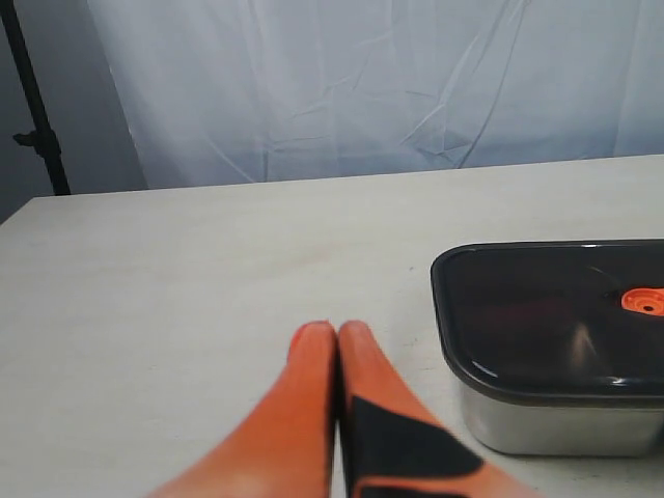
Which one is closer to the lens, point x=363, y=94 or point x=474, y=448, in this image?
point x=474, y=448
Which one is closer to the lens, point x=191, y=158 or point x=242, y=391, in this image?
point x=242, y=391
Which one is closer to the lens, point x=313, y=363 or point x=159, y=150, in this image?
point x=313, y=363
